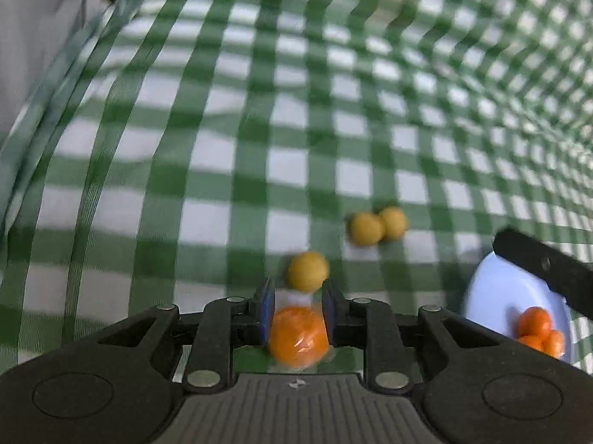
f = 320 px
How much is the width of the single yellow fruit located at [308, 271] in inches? 1.1 inches.
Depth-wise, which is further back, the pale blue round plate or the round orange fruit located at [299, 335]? The pale blue round plate.
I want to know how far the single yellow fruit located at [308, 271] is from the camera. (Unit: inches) 8.1 inches.
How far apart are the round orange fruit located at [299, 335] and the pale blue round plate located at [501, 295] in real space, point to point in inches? 8.8 inches.
